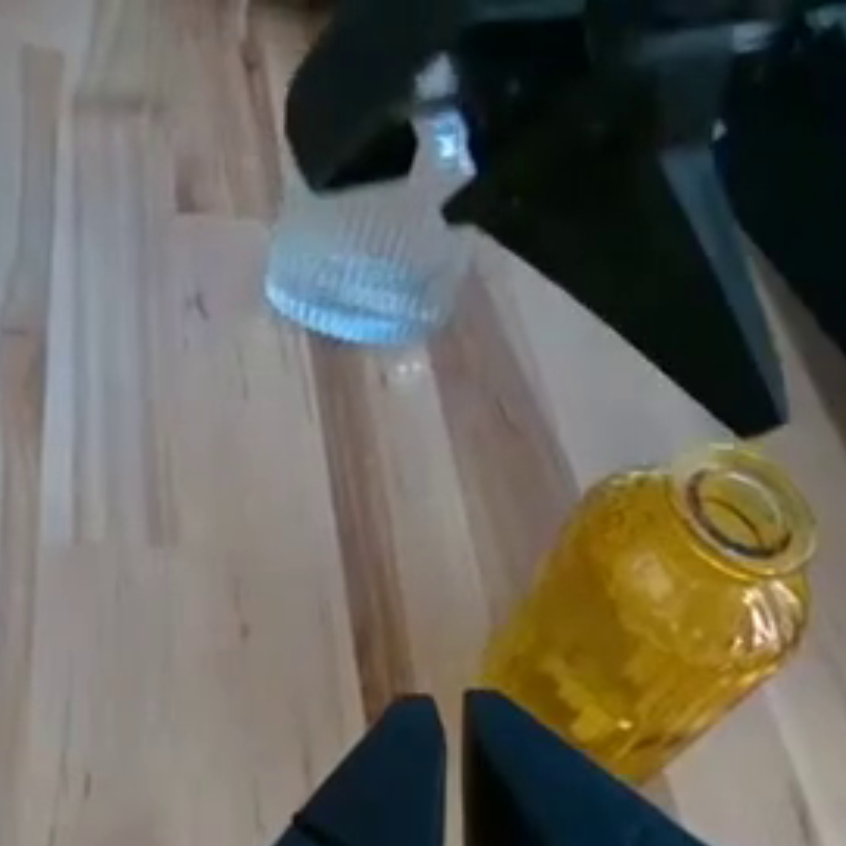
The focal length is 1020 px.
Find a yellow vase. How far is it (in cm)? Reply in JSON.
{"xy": [657, 622], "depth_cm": 22.2}
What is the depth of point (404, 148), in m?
0.19
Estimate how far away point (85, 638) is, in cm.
27.2
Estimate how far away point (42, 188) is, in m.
0.37
